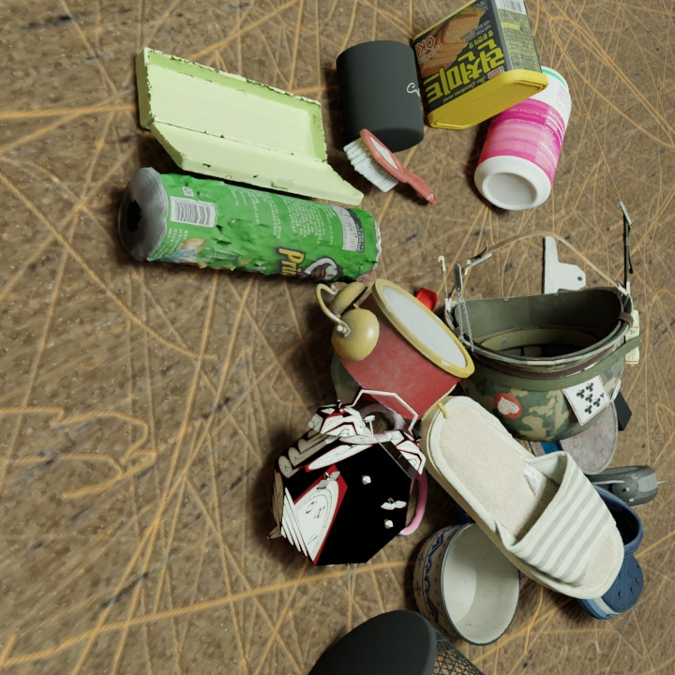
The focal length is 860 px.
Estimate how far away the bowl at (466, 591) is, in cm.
83.4
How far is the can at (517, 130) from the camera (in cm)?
101.3
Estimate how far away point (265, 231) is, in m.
0.68
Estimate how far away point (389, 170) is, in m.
0.85
